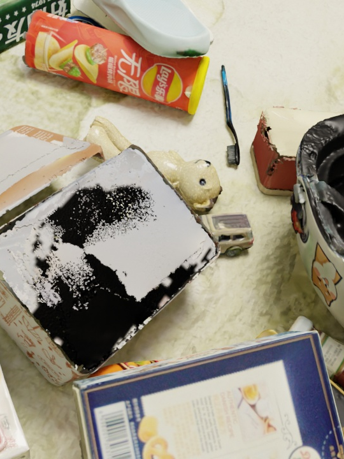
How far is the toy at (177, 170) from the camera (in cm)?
61.7
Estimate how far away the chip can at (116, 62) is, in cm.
70.8
